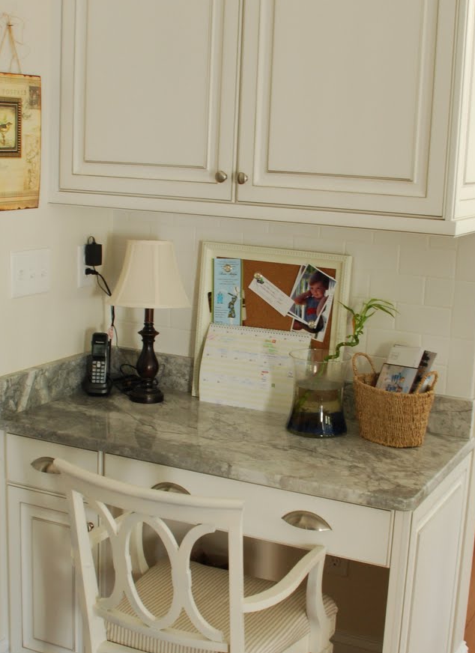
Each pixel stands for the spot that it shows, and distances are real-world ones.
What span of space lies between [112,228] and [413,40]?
1213 millimetres

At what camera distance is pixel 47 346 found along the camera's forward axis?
2843 millimetres

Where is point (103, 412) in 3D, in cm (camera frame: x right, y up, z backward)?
(-38, -25, -276)

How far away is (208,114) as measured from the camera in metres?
2.50

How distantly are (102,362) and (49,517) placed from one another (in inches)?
19.1

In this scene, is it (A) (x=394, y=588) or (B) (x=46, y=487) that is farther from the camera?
(B) (x=46, y=487)

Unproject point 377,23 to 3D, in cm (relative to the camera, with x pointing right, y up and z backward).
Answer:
(34, 72, -226)

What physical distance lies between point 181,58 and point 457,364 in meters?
1.11

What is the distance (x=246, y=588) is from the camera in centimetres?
247

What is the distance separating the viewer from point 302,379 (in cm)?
259

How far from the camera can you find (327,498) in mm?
2274

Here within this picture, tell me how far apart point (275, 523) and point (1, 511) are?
0.84m

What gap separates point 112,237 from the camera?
10.1 feet

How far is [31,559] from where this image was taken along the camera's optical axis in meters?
2.73

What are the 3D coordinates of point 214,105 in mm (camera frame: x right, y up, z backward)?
(-60, 577, -2492)

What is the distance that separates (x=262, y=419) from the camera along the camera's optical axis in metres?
2.75

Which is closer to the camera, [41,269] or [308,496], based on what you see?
[308,496]

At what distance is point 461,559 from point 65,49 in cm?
182

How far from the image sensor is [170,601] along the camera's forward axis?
90.7 inches

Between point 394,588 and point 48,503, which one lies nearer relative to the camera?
point 394,588

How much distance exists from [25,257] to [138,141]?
45 cm
